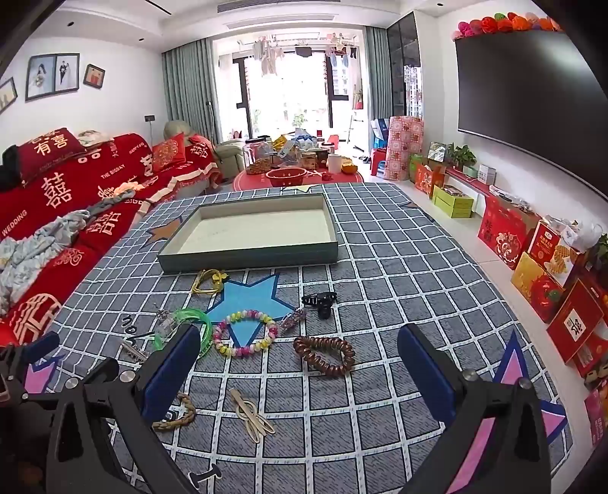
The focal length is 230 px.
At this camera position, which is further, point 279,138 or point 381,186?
point 279,138

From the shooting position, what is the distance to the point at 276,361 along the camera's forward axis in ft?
0.701

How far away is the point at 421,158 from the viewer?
2.143 meters

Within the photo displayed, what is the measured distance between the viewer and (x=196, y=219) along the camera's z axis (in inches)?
19.10

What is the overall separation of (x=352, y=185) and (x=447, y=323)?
489mm

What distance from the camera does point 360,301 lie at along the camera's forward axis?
273mm

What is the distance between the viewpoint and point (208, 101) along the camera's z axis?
8.744 ft

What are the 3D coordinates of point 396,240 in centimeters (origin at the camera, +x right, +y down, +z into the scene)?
(17.1, -3.4, 37.7)

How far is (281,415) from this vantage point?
6.53 inches

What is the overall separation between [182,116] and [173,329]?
12.148ft

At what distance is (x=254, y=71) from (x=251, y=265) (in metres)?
4.918

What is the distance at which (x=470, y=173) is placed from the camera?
1627mm

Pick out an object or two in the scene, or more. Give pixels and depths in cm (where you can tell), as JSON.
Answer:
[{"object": "brown spiral hair tie", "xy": [323, 355]}, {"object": "gold clip", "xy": [252, 416], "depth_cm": 16.5}, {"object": "wall screen", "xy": [524, 99]}, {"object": "empty grey box tray", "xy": [247, 260], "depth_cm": 33.5}, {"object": "beaded bracelet", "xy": [271, 330]}]

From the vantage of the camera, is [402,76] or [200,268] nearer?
[200,268]

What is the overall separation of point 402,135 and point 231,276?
8.628 feet

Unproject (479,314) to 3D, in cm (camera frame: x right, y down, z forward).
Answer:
(23.0, 6.9, 22.3)

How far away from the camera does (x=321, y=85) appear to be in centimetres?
371.2

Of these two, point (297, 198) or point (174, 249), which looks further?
point (297, 198)
